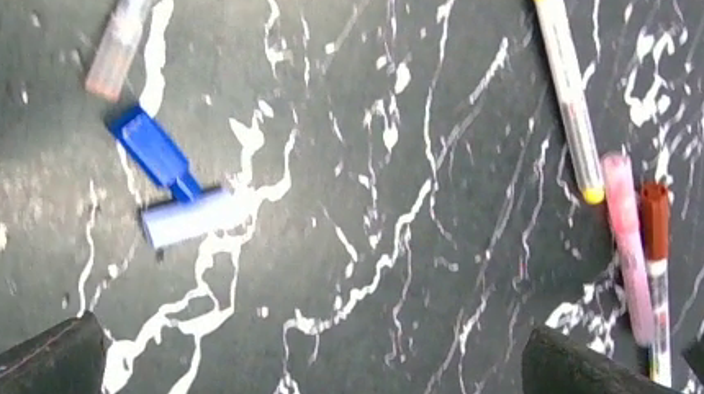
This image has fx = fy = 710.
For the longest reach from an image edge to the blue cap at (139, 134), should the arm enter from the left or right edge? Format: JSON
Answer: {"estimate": "right"}
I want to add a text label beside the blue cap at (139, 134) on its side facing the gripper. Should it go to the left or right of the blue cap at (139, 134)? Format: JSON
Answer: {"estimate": "right"}
